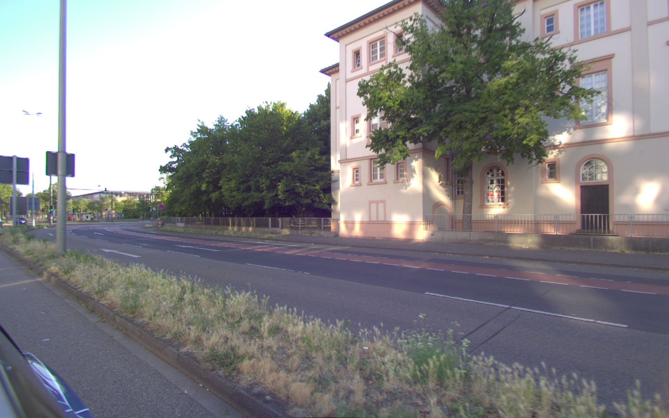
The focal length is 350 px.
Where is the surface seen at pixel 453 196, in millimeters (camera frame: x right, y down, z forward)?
(7396, -666, 20740)

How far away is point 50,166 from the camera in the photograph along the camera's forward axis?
35.4 feet

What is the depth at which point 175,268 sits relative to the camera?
32.4 ft

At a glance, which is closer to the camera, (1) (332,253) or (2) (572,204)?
(1) (332,253)

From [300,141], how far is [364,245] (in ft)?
46.8

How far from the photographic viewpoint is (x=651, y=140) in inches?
600

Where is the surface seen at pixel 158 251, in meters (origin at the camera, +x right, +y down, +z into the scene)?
(-7.34, 1.82, 14.95)

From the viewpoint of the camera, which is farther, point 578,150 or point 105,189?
point 105,189

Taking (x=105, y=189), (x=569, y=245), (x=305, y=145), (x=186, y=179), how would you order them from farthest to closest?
(x=105, y=189), (x=186, y=179), (x=305, y=145), (x=569, y=245)

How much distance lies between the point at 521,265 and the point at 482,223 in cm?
951

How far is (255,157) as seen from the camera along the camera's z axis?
2658cm

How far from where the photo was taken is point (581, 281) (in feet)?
26.0

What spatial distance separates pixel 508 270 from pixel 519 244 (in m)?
6.39

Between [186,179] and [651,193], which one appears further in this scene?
[186,179]

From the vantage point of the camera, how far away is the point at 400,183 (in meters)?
19.1

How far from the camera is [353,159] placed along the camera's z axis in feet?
70.4

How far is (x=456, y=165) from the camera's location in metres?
17.5

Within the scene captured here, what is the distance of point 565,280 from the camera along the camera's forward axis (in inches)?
317

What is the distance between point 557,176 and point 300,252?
44.5 ft

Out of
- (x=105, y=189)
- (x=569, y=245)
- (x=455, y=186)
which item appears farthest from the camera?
(x=105, y=189)

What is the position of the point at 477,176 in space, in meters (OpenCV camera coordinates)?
(8.49, -1.78, 19.96)

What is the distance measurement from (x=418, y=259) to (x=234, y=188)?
20.2 metres

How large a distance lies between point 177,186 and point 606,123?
105ft
